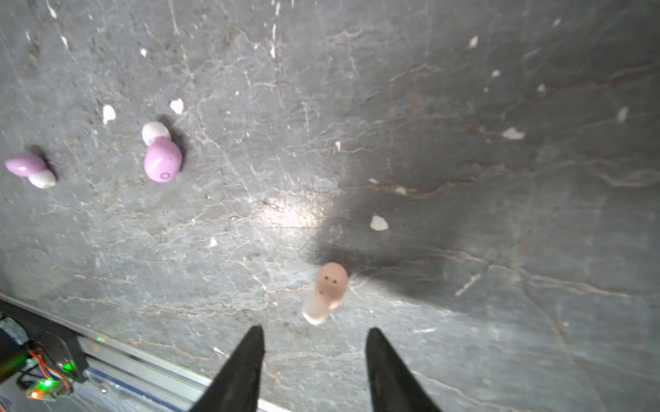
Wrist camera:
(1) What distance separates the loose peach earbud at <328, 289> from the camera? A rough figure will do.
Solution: ~107 mm
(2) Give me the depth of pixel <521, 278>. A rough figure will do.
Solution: ~94 mm
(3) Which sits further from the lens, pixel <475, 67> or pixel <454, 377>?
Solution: pixel <454, 377>
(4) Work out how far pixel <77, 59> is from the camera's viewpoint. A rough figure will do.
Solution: ~125 mm
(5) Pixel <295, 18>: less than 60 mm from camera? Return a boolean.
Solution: false
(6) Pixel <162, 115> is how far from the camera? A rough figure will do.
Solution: ~120 mm
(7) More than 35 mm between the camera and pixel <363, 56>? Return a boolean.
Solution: true
